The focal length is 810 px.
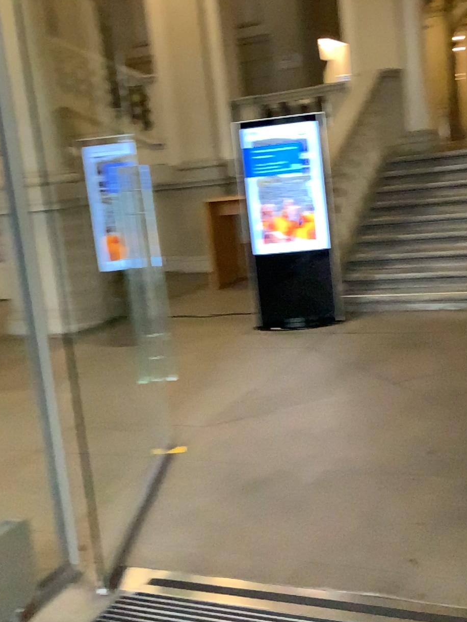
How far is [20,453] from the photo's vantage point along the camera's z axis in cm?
457

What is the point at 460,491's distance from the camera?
344 centimetres

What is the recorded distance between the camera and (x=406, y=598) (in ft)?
8.91

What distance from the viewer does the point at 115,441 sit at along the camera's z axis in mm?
4603

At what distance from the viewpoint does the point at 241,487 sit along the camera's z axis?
3.78 metres

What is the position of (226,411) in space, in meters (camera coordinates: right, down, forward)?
(-0.04, 0.60, 4.94)

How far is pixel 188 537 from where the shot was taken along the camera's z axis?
3.35 meters

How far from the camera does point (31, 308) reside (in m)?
2.98

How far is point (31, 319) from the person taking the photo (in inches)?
118

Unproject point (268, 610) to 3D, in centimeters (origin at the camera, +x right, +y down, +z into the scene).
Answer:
(12, 99, 275)

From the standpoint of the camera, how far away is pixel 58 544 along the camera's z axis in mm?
3254

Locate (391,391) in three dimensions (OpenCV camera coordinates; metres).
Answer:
(0.94, 0.49, 4.86)
